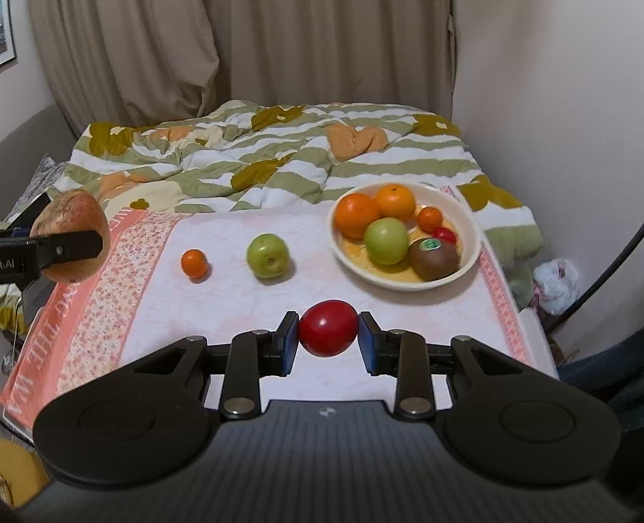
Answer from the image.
Is the sign of range_to(the loose green apple) minus range_to(the red tomato seen at (x=327, y=327)) negative or positive?
Positive.

A robot must accept the correct claim about distance to the camera. Which does it accept: the red tomato seen at (x=327, y=327) is nearer or the loose green apple is nearer?
The red tomato is nearer.

If the photo were rotated 180 degrees, which side would the white oval ceramic bowl seen at (x=471, y=257) end up on, right or left?
Left.

